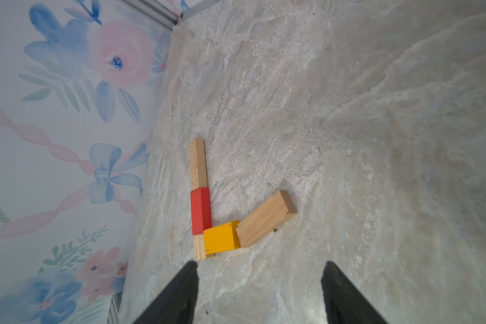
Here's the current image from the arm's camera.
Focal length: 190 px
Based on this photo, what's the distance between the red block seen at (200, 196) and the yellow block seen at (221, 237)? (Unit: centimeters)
6.8 centimeters.

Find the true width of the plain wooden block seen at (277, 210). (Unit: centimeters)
2.7 centimeters.

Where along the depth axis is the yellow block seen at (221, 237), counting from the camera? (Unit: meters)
0.237 meters.

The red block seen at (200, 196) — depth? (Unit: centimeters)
27.7 centimeters.

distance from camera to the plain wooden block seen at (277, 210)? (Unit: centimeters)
18.8 centimeters.

